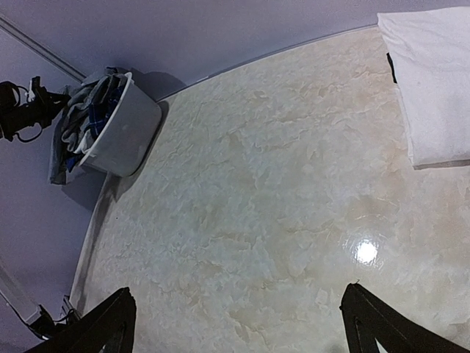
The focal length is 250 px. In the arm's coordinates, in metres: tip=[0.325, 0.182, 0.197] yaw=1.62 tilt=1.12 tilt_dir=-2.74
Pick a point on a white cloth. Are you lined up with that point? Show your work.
White cloth: pixel (428, 42)
Going straight down, the gripper lands at: (346, 303)
Offset right in the image ≈ 0.215 m
Offset up in the image ≈ 0.267 m
Image right, in the arm's axes = (cos(yaw), sin(yaw)) = (cos(1.62), sin(1.62)) = (-0.049, 0.999)
Image up, in the arm's axes = (-sin(yaw), cos(yaw)) = (-0.999, -0.049)
Move = offset right · image right + offset up · image up = 0.215 · (-0.049, 0.999) + 0.267 · (-0.999, -0.049) = (-0.277, 0.202) m
Target = tip + move = (0.325, 0.182) + (-0.277, 0.202) = (0.048, 0.384) m
Length of the move = √((-0.277)² + 0.202²) = 0.343 m
Lined up (within 0.02 m)? 0.343 ≥ 0.02, so no
